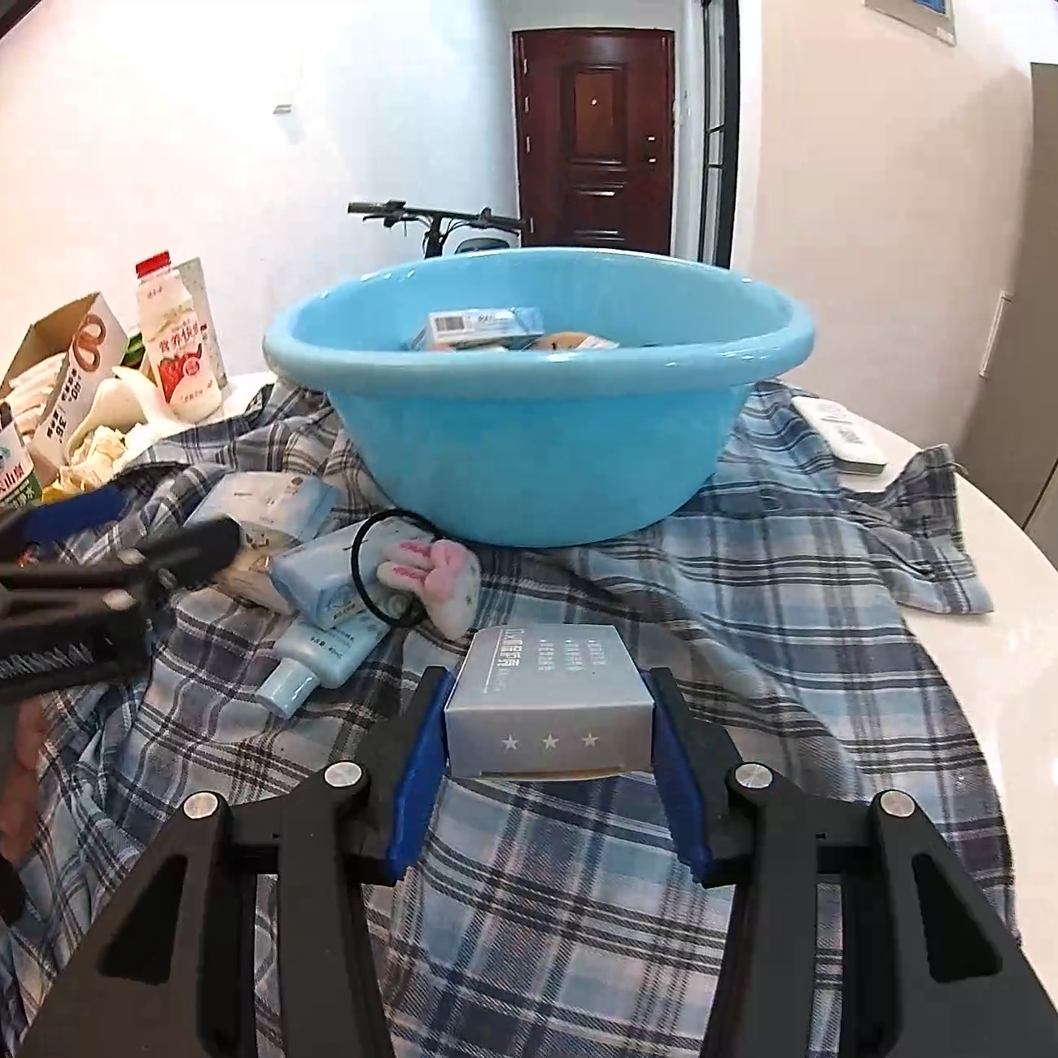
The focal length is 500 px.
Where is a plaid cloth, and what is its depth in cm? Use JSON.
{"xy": [751, 602], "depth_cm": 23.7}
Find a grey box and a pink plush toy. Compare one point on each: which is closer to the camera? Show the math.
Grey box: at (547, 699), depth ≈ 10.6 cm
Pink plush toy: at (441, 578), depth ≈ 21.4 cm
Compare the depths: 10.6 < 21.4
Answer: grey box
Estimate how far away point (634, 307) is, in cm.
35.0
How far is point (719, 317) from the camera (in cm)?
29.7
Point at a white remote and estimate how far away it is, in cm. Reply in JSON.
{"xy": [840, 435], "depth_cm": 33.2}
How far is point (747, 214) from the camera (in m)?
1.15
